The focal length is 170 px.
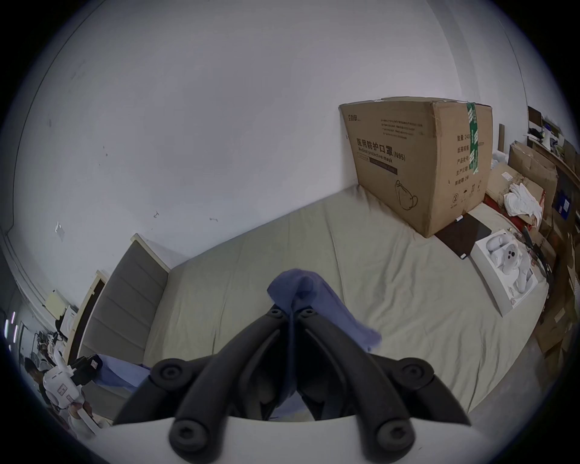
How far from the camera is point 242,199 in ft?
3.109

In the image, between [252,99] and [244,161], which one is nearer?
[252,99]

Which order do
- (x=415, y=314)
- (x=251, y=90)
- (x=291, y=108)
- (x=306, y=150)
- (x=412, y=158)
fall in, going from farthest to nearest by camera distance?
1. (x=306, y=150)
2. (x=291, y=108)
3. (x=251, y=90)
4. (x=412, y=158)
5. (x=415, y=314)

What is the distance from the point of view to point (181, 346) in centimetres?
54.6

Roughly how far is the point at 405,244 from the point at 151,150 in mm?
1297

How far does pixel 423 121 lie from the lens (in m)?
0.326

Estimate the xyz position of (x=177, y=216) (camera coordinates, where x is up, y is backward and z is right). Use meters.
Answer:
(0.098, -0.916, -0.695)

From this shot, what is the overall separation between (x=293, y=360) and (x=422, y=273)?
0.572 meters

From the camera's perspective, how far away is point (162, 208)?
863 millimetres

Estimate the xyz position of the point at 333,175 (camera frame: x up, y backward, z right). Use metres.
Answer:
(0.337, -0.963, 0.258)

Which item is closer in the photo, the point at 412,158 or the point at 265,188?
the point at 412,158

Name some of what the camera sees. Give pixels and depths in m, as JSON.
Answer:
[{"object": "large cardboard box", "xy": [417, 164], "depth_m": 0.447}]

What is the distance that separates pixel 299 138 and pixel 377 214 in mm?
551

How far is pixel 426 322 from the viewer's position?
335 mm

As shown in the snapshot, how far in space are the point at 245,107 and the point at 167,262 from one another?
1.172 m

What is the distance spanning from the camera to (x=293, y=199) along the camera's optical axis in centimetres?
100.8

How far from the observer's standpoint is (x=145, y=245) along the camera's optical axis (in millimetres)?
942

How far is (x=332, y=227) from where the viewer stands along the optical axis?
78.8 cm
